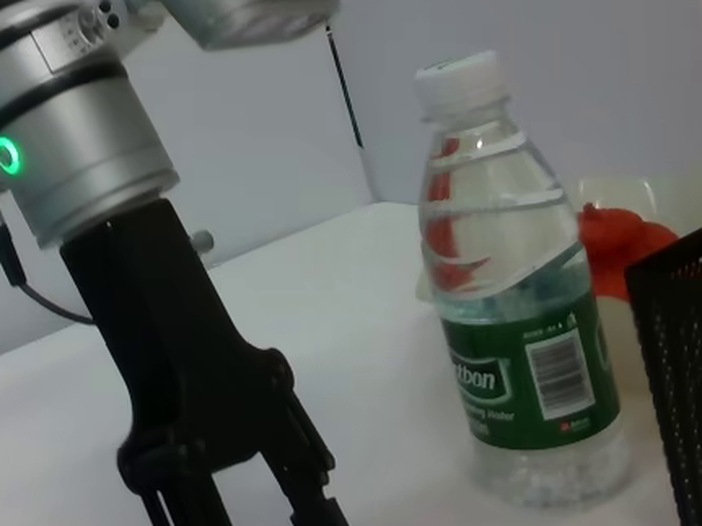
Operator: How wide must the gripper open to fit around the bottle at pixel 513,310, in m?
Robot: 0.059 metres or so.
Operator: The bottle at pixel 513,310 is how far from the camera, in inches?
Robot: The camera is 14.6 inches from the bottle at pixel 513,310.
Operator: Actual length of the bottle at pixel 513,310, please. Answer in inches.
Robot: close to 7.0 inches
